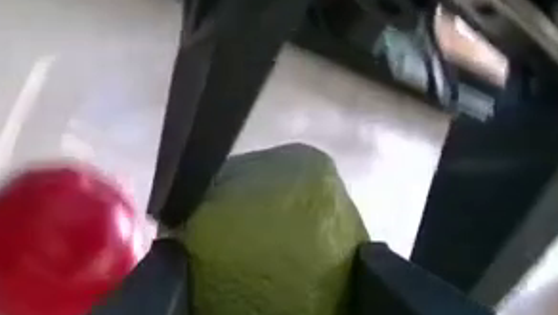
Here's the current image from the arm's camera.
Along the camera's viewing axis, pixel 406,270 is 9.4 cm out.
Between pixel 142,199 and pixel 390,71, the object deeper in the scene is pixel 390,71.
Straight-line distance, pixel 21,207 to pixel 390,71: 35.0 cm.
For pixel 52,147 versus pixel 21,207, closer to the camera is pixel 21,207.
